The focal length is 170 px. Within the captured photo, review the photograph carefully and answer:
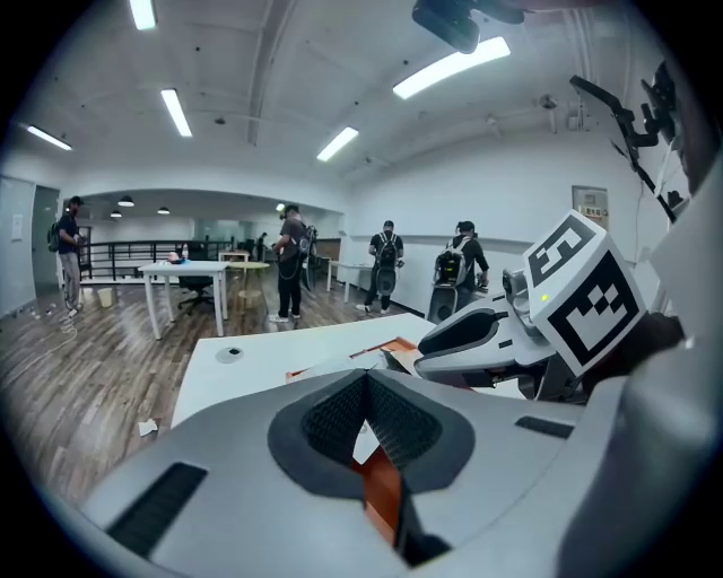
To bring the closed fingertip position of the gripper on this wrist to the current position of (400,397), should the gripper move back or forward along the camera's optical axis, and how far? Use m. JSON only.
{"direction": "back", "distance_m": 0.035}

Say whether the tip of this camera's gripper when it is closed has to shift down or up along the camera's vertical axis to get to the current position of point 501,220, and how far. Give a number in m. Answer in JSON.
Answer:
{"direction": "up", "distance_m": 0.958}

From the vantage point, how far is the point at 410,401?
69 mm

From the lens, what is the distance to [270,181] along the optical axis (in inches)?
132.15

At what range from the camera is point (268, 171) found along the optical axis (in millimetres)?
3241

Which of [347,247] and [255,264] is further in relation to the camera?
[347,247]

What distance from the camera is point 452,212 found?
7.985 ft

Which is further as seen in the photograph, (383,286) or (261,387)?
(383,286)

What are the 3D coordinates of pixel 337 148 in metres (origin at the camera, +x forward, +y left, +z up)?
(2.461, 0.467, 2.401)

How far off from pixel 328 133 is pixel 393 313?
3733 mm

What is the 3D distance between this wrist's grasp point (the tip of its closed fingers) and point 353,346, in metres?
0.366

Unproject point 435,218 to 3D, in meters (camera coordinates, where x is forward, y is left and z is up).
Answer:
(2.683, -1.218, 1.172)

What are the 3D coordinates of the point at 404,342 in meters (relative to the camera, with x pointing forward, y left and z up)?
(0.338, -0.084, -0.116)

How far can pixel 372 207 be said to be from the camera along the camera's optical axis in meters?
3.905

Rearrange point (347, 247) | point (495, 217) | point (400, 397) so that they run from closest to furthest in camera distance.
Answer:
point (400, 397) < point (495, 217) < point (347, 247)

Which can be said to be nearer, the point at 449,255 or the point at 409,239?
the point at 449,255

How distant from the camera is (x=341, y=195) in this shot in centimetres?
442.8

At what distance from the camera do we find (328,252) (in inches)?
223.70

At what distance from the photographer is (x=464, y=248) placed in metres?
1.661

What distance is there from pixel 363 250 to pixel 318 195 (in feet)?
6.182

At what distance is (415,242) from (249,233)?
4.560m

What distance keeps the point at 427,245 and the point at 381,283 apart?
1.090 metres

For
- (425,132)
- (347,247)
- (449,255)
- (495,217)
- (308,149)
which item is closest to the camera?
(449,255)

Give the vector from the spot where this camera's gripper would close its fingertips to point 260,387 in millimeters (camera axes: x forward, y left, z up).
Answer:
(146, 197, -131)

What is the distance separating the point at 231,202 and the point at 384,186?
4.087m

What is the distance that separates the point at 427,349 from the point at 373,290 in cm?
272.6

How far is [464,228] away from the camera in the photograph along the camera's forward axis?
175.8 cm
